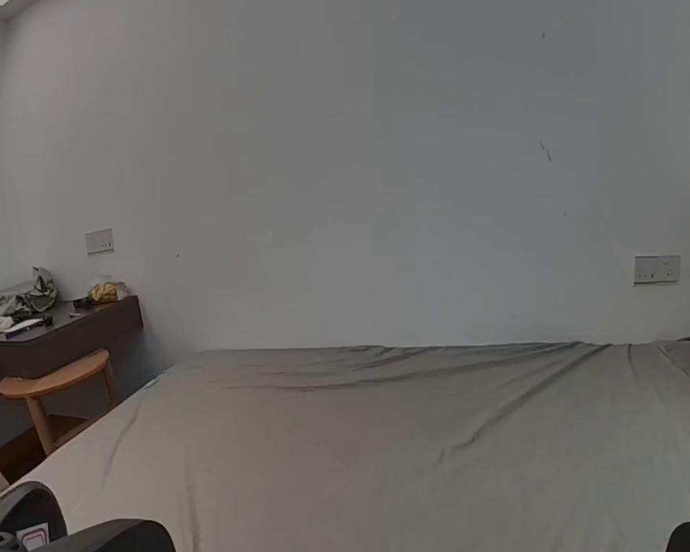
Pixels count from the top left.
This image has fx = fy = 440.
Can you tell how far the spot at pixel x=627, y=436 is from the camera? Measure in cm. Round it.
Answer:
The camera sees the spot at pixel x=627, y=436 at a depth of 77 cm.
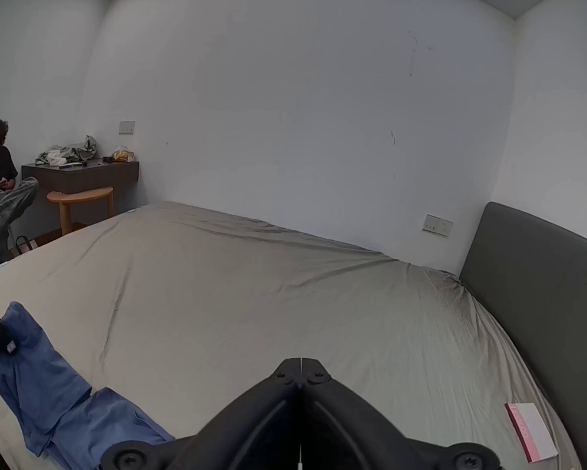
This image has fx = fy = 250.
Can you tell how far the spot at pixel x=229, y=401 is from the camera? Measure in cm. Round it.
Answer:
The camera sees the spot at pixel x=229, y=401 at a depth of 39 cm.
